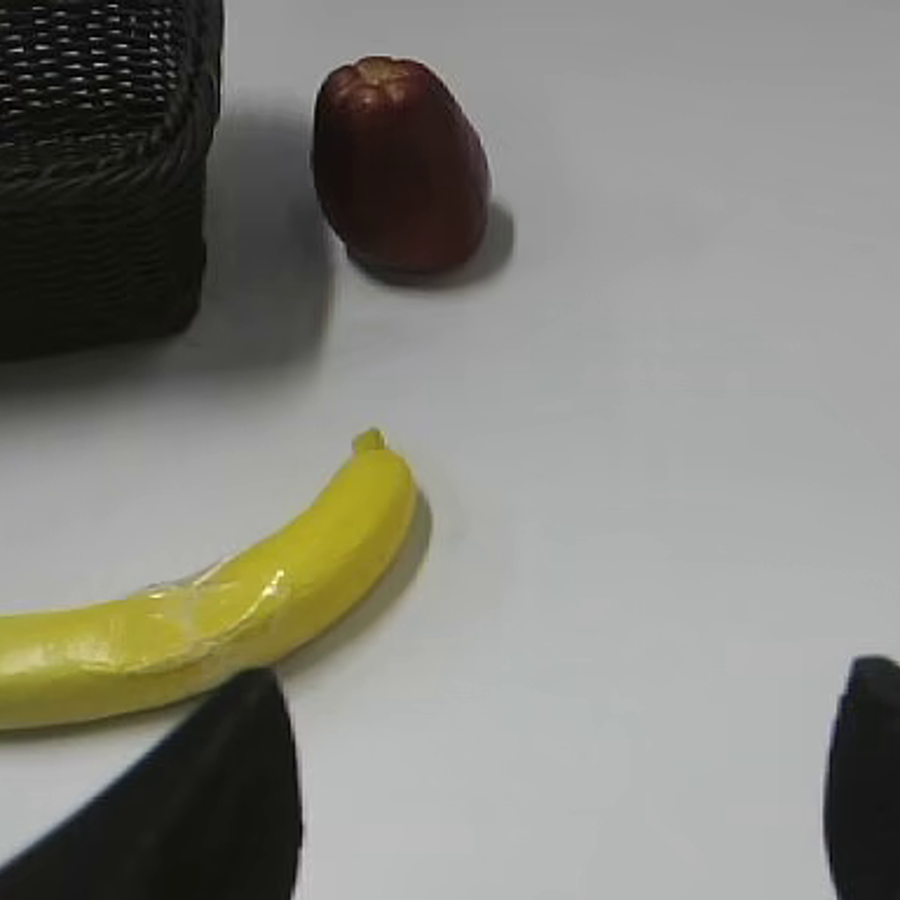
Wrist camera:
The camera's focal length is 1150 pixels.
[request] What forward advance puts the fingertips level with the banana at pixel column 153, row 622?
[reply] Something like 23.1 centimeters.
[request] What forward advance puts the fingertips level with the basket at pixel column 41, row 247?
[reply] Something like 34.3 centimeters.
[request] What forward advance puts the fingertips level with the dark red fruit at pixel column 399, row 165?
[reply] Something like 40.1 centimeters.
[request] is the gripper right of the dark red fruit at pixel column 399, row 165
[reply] yes
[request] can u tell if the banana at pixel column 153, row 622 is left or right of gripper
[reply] From what I can see, left.
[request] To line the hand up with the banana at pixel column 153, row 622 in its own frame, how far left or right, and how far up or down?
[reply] It's 13.1 centimeters to the left and 11.2 centimeters down.
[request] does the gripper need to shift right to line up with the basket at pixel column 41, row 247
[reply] no
